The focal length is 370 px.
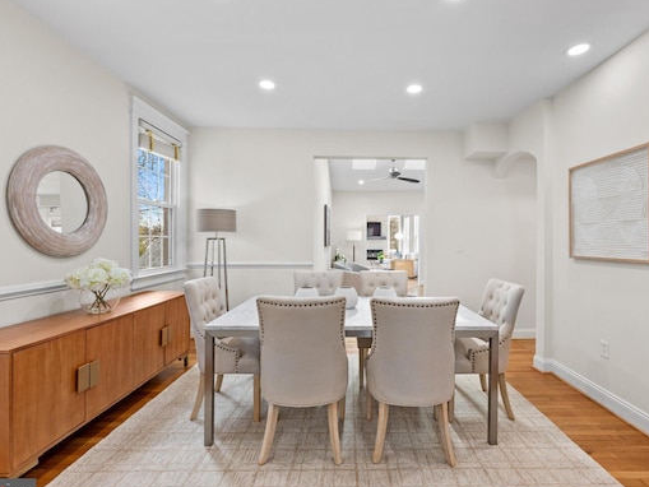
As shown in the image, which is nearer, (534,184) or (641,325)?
(641,325)

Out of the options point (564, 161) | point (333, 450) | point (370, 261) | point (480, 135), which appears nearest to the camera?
point (333, 450)

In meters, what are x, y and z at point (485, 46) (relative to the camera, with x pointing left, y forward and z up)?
(-1.12, 2.42, 1.37)

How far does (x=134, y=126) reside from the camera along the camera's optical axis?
3508mm

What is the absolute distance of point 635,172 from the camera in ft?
7.37

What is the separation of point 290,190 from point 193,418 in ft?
9.06

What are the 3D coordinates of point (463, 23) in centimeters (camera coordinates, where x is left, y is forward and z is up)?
(-86, 216, 136)

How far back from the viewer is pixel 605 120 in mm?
2548

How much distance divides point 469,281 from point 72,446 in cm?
399

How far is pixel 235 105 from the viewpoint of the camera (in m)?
3.78

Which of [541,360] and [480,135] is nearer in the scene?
[541,360]

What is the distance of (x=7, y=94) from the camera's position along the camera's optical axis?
2.27 m

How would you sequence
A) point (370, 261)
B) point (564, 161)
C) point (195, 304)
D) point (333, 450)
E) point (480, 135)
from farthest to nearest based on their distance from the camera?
point (370, 261)
point (480, 135)
point (564, 161)
point (195, 304)
point (333, 450)

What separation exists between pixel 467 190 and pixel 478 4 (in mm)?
2751

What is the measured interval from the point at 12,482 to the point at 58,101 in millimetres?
2253

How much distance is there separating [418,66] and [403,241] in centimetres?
898

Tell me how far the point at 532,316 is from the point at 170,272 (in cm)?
433

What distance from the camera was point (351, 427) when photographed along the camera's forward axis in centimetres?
242

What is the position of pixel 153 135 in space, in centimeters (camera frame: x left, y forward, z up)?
(171, 386, 110)

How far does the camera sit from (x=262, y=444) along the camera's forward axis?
7.46 ft

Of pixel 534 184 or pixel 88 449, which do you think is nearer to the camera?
pixel 88 449

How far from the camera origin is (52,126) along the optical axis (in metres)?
2.60

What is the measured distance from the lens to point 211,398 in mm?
2250
